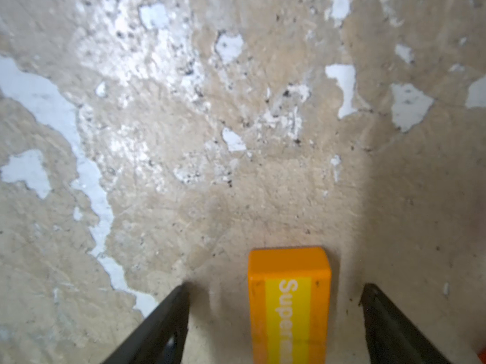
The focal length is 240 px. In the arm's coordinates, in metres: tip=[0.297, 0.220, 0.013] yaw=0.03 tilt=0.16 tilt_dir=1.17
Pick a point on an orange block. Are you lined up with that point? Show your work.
Orange block: at (288, 274)
Going straight down, the gripper lands at: (272, 300)
Offset right in the picture ≈ 0.005 m
Offset up in the picture ≈ 0.020 m
Picture right, in the arm's axes = (cos(yaw), sin(yaw)) = (cos(0.03), sin(0.03)) = (1.000, 0.030)
Picture up, in the arm's axes = (-sin(yaw), cos(yaw)) = (-0.030, 1.000)
Move = offset right · picture right + offset up · picture up = 0.005 · (1.000, 0.030) + 0.020 · (-0.030, 1.000) = (0.004, 0.020) m
Goal = tip + move = (0.297, 0.220) + (0.004, 0.020) = (0.301, 0.240) m
Length of the move = √(0.004² + 0.020²) = 0.02040 m
Lined up (within 0.02 m)? 0.02040 ≥ 0.02, so no
